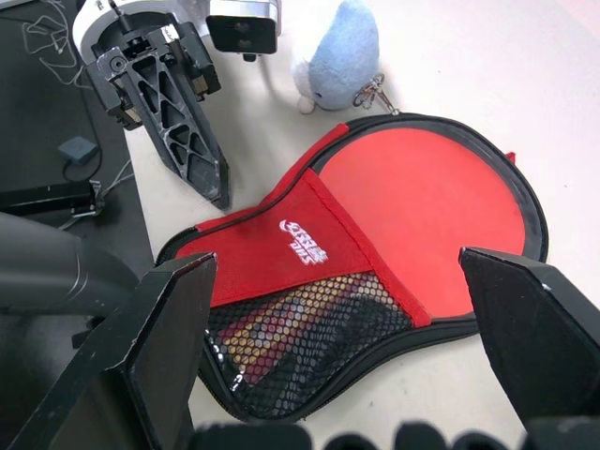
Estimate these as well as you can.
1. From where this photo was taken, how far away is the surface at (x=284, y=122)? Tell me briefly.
The camera is 29.9 centimeters from the surface at (x=284, y=122).
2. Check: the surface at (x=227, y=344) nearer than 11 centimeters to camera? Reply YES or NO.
NO.
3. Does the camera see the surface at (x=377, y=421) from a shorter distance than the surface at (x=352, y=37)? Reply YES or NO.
YES.
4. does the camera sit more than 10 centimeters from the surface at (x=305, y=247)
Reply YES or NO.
YES.
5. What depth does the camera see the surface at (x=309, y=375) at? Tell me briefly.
About 18.5 centimeters from the camera.
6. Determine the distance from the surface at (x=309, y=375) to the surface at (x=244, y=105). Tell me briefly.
Around 21.2 centimeters, point to point.
